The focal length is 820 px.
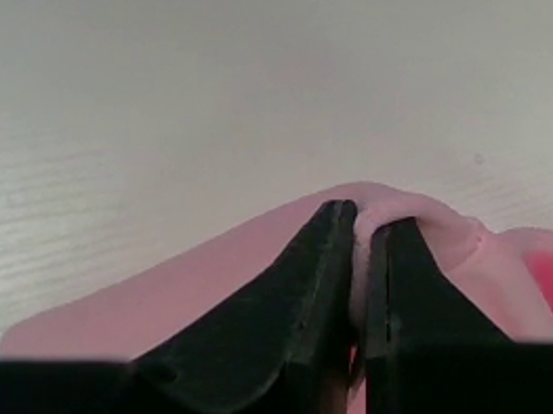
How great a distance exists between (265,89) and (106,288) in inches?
3.83

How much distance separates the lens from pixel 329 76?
13.31 inches

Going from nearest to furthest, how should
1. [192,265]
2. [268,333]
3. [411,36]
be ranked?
[268,333] → [192,265] → [411,36]

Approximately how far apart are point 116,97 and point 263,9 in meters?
0.070

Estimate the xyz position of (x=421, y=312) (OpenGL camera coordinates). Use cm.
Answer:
(1.6, -1.2, -9.3)

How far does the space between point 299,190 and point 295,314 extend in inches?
9.24

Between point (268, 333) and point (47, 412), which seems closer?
point (47, 412)

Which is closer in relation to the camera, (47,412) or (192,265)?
(47,412)

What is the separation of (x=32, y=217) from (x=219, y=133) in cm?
7.4

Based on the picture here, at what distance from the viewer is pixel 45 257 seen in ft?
1.007

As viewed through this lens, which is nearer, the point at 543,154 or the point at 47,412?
the point at 47,412

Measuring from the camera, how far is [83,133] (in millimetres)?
316

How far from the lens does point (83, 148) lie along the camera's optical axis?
12.41 inches

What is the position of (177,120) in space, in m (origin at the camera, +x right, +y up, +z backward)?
(-0.037, 0.034, -0.324)

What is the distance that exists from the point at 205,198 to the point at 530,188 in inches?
5.51

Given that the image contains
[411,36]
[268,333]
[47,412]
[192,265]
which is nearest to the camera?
[47,412]

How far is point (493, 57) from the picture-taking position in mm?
355

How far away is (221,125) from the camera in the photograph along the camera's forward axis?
1.072 feet

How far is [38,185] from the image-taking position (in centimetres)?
31.0

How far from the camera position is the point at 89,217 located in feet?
1.024

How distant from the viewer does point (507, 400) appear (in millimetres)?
35

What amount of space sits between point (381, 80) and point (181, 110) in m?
0.084

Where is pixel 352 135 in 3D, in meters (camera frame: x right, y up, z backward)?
(0.032, 0.030, -0.337)
